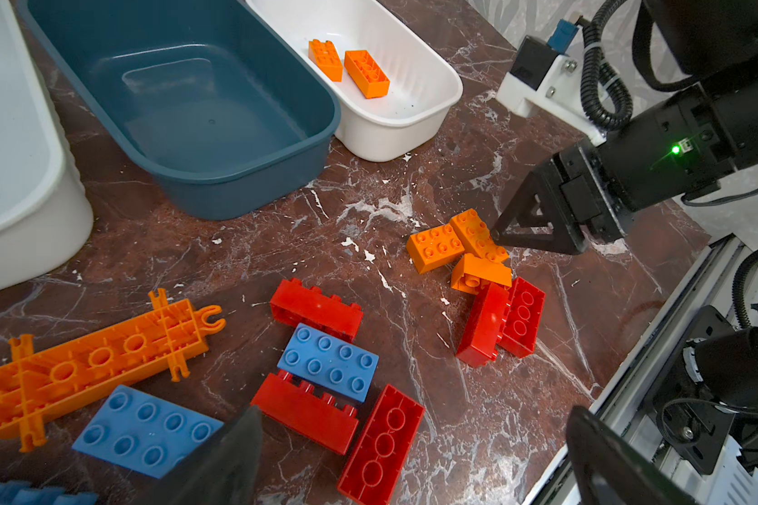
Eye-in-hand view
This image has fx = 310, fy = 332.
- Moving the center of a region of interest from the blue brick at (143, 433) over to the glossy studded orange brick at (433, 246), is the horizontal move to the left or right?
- Right
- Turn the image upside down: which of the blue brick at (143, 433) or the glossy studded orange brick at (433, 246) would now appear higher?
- The blue brick
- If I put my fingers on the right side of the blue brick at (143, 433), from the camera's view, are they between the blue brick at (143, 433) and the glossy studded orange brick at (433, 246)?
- Yes
